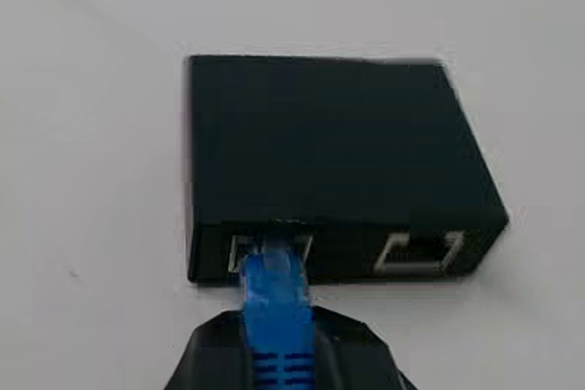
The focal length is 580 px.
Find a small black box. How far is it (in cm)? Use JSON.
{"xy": [333, 158], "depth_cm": 10.9}
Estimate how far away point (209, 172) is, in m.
0.105
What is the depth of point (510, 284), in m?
0.118
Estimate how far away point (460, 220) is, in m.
0.103
